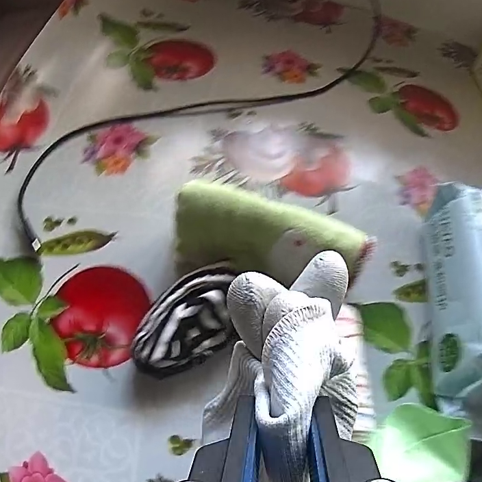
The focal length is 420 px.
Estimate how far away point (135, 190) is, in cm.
27.9
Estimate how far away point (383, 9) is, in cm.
40.2
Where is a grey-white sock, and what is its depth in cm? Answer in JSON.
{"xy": [294, 337], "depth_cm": 11.3}
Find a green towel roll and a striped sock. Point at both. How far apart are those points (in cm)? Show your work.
Green towel roll: at (261, 227), depth ~ 22.6 cm
Striped sock: at (183, 333), depth ~ 22.5 cm
Offset in the image plane ~ 7.2 cm
Depth offset = 22.6 - 22.5 = 0.1 cm
Total distance = sqrt(offset in the image plane**2 + depth offset**2) = sqrt(7.2**2 + 0.1**2) = 7.2 cm
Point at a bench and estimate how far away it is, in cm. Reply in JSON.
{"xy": [118, 412], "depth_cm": 22.5}
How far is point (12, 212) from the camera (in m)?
0.254
